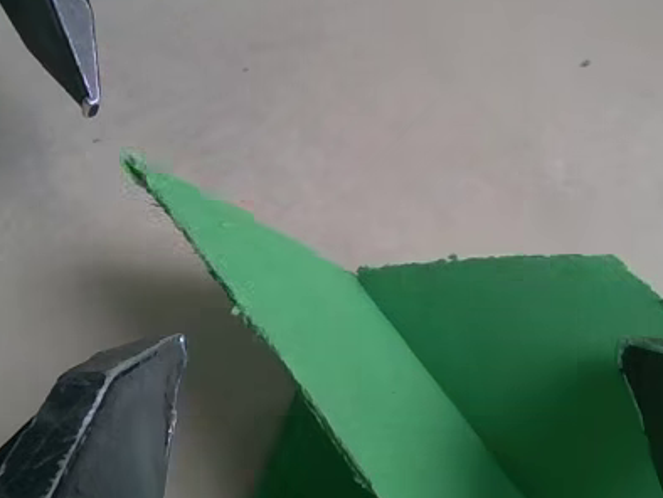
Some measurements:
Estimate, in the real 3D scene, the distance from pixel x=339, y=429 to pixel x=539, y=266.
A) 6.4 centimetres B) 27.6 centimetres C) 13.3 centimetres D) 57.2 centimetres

A

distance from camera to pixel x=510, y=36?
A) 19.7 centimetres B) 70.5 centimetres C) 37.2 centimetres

A

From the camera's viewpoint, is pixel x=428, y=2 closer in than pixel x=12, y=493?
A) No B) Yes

A

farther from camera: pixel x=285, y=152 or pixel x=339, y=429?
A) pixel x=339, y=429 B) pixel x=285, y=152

B

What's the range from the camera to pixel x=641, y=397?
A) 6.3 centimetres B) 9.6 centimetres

B

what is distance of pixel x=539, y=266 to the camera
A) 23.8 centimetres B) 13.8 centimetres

B

